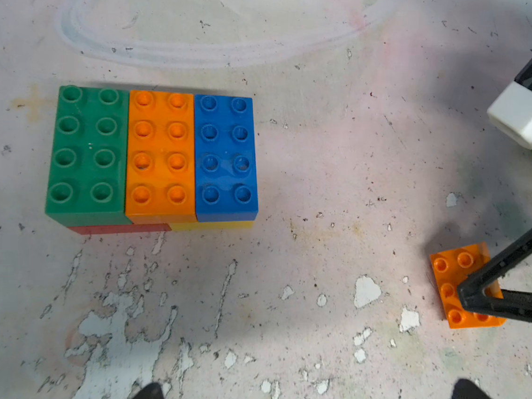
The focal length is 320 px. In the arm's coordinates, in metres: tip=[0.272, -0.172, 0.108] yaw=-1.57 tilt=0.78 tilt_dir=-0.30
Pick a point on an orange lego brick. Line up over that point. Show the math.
Orange lego brick: pixel (160, 201)
Going straight down, the gripper lands at: (261, 343)
Error right in the picture ≈ -0.057 m
Error up in the picture ≈ 0.067 m
Picture right, in the arm's axes = (cos(yaw), sin(yaw)) = (cos(-1.57), sin(-1.57)) = (0.001, -1.000)
Picture up, in the arm's axes = (-sin(yaw), cos(yaw)) = (1.000, 0.001)
Move = error right × picture right + error up × picture up = -0.057 × (0.001, -1.000) + 0.067 × (1.000, 0.001) = (0.067, 0.057) m
Goal = tip + move = (0.272, -0.172) + (0.067, 0.057) = (0.339, -0.115) m
Length of the move = √(0.067² + 0.057²) = 0.088 m
Already lined up (within 0.02 m)? 0.088 ≥ 0.02, so no
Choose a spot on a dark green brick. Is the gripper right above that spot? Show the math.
Dark green brick: pixel (88, 165)
Going straight down, the gripper lands at: (261, 343)
Error right in the picture ≈ -0.091 m
Error up in the picture ≈ 0.082 m
Picture right, in the arm's axes = (cos(yaw), sin(yaw)) = (cos(-1.57), sin(-1.57)) = (0.001, -1.000)
Picture up, in the arm's axes = (-sin(yaw), cos(yaw)) = (1.000, 0.001)
Move = error right × picture right + error up × picture up = -0.091 × (0.001, -1.000) + 0.082 × (1.000, 0.001) = (0.082, 0.091) m
Goal = tip + move = (0.272, -0.172) + (0.082, 0.091) = (0.354, -0.081) m
Length of the move = √(0.082² + 0.091²) = 0.122 m
Lined up (within 0.02 m)? 0.122 ≥ 0.02, so no
